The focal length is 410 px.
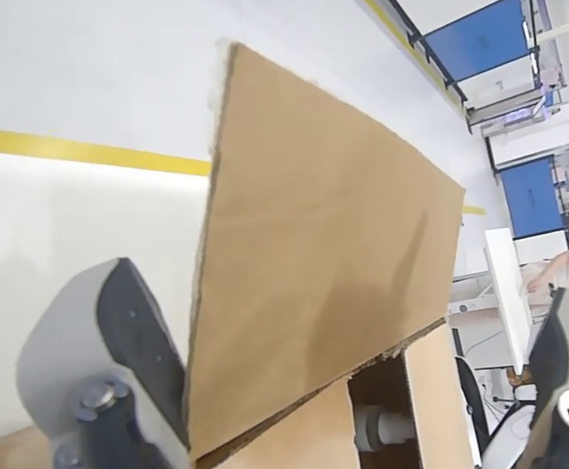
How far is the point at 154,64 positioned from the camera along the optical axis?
1252mm

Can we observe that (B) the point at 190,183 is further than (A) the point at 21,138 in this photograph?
No

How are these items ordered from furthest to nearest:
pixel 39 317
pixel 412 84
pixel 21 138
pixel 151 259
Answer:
pixel 412 84, pixel 21 138, pixel 151 259, pixel 39 317

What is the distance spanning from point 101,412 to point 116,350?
14mm

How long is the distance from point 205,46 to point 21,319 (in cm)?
139.0

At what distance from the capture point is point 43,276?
260mm

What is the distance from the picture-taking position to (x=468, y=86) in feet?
15.481

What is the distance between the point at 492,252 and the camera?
5.238 ft

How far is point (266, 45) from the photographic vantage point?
178.5 centimetres

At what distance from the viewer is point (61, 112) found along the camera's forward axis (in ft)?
3.271

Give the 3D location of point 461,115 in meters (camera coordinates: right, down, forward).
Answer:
(2.235, -1.514, 5.034)

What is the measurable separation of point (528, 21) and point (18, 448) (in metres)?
4.644

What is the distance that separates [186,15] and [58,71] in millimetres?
558

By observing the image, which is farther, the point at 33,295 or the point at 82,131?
the point at 82,131

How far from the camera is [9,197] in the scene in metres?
0.258

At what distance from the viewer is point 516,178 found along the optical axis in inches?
230.75

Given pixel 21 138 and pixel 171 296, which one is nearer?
pixel 171 296

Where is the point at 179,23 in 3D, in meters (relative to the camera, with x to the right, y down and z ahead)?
(-0.325, -0.656, 1.381)

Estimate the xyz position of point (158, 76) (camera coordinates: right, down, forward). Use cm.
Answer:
(-35.2, -44.5, 125.6)

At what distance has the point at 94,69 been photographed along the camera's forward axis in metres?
1.094

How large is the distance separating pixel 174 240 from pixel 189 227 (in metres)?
0.020

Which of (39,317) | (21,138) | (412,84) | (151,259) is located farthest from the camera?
(412,84)

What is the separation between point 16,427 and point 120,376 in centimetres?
19.8
